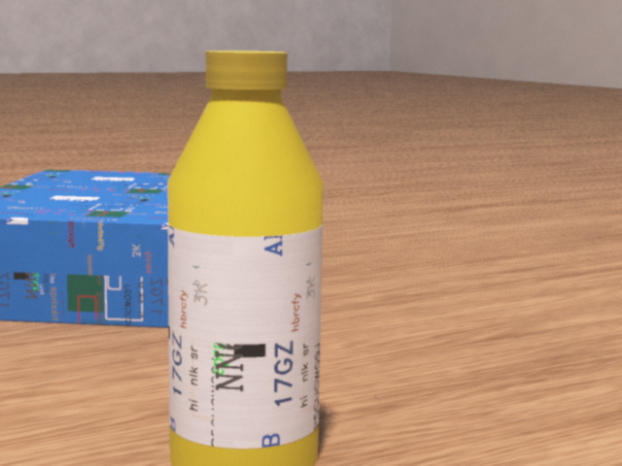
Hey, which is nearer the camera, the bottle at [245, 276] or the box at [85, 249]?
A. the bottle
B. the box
A. the bottle
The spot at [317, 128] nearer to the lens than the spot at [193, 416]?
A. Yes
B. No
B. No
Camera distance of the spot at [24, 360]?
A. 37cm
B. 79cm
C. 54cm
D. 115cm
C. 54cm
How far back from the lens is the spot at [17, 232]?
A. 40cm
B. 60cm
B. 60cm
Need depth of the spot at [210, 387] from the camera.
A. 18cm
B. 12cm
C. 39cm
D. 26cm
C. 39cm
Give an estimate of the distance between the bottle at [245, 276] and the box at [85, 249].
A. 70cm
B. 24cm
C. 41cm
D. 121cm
B. 24cm
